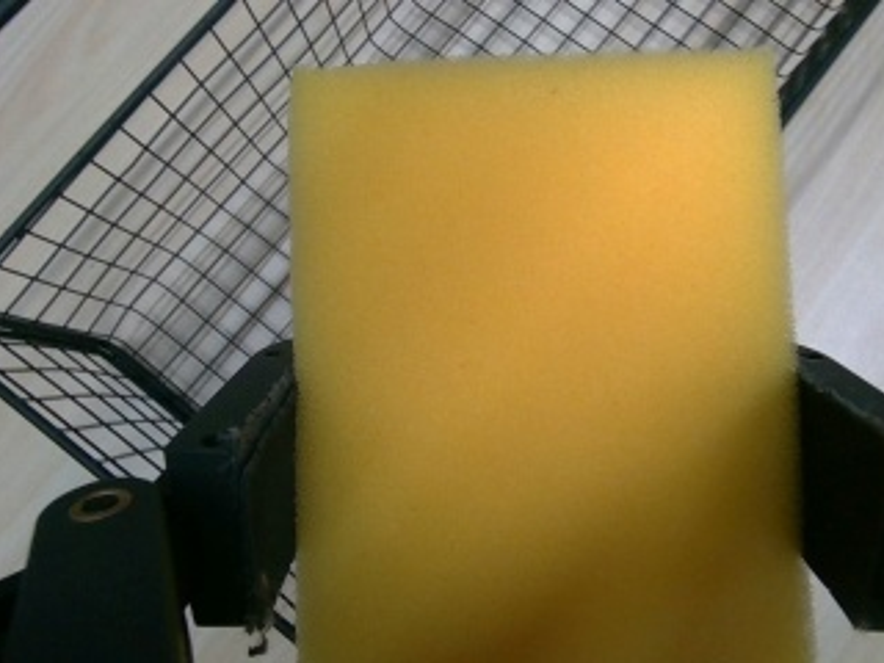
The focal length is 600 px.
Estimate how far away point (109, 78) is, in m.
0.248
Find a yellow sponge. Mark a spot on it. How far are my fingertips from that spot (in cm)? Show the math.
Where the fingertips would meet: at (532, 371), depth ~ 11.4 cm
Yellow sponge: at (548, 462), depth ~ 7.8 cm
Forward = object depth - fingertip depth = 7.8 - 11.4 = -3.6 cm
Right of the fingertips ~ -0.1 cm
Down from the fingertips ~ 1.0 cm
Straight-line distance = sqrt(forward**2 + right**2 + down**2) = sqrt((-3.6)**2 + (-0.1)**2 + 1.0**2) = 3.7 cm
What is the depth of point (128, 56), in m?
0.249
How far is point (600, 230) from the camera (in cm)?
7.9
